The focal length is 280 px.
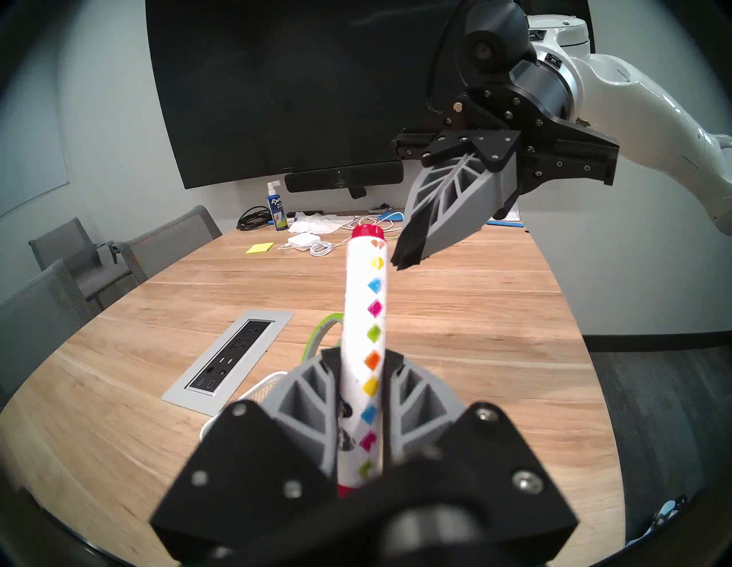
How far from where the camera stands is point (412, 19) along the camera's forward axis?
2.351ft

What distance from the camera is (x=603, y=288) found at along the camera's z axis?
1089 millimetres

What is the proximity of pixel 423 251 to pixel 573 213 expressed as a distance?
118.1 cm

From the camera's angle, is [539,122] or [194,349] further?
[194,349]

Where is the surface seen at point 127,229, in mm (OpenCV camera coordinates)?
(-1588, -352, 1650)

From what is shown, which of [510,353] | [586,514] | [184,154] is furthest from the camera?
[184,154]

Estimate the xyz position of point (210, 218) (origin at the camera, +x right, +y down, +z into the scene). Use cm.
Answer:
(-68.7, -28.3, 118.8)

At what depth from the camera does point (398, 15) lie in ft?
2.36

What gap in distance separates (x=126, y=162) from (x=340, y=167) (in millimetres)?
1401

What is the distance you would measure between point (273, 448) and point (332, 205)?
1.23m

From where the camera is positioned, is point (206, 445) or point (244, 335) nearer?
point (206, 445)

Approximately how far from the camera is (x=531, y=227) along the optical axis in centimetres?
105.5

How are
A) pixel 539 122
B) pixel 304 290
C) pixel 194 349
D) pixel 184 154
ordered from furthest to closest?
pixel 184 154
pixel 304 290
pixel 194 349
pixel 539 122

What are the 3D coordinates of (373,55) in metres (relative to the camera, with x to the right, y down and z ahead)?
(0.029, -0.719, 0.801)

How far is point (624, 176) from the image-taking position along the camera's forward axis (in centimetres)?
86.0

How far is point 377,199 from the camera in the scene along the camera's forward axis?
1162 mm

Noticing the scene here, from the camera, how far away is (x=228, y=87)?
0.95 m

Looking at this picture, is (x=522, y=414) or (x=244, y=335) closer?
(x=522, y=414)

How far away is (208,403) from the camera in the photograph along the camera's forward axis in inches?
14.81

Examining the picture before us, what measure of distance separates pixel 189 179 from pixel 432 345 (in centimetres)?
132.7

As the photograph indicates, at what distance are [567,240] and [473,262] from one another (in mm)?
686

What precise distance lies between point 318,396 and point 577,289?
1.41 metres

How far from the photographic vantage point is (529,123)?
143 millimetres
